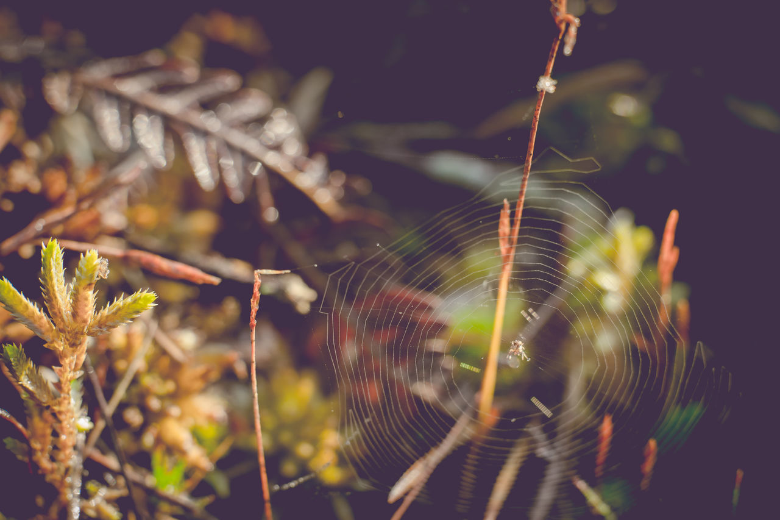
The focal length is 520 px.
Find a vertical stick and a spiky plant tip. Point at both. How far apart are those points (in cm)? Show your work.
Vertical stick: pixel (253, 389), depth ≈ 10.6 cm
Spiky plant tip: pixel (55, 283), depth ≈ 9.4 cm
Difference in the image plane ≈ 4.0 cm
Depth difference = 10.6 − 9.4 = 1.2 cm
Straight-line distance = √(difference in the image plane² + depth difference²) = √(4.0² + 1.2²) = 4.2 cm
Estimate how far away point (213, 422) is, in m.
0.15
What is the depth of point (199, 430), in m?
0.15
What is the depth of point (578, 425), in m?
0.15
